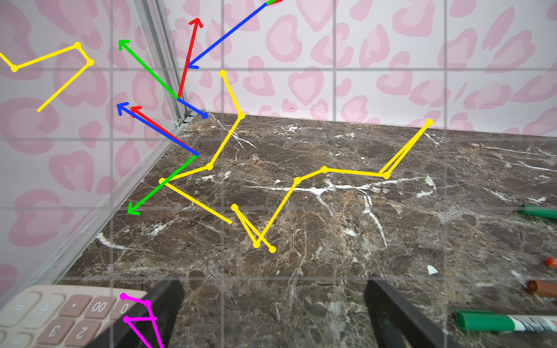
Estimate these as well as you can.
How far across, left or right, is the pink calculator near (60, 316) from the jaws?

Left 17 centimetres.

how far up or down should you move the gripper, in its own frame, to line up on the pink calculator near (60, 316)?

Down 8 centimetres.

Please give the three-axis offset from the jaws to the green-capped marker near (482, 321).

Right 18 centimetres; down 9 centimetres; forward 3 centimetres.

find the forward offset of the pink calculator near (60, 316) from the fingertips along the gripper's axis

About 3 centimetres.

